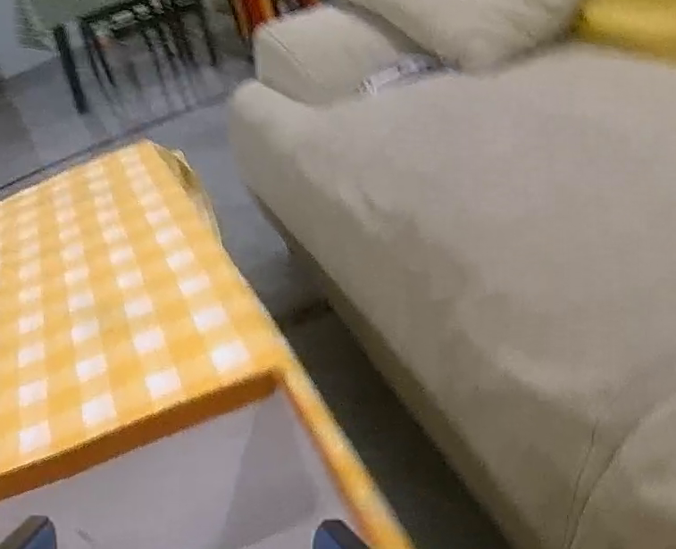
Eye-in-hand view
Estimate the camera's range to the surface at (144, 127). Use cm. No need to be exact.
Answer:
approx. 270 cm
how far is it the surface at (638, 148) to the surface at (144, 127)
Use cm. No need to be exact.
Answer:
approx. 238 cm
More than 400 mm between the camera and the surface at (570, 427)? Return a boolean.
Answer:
true
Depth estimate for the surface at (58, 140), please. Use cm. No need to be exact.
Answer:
approx. 286 cm
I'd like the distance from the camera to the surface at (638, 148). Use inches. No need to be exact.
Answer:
approx. 26 in
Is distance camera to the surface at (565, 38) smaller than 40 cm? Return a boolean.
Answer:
false
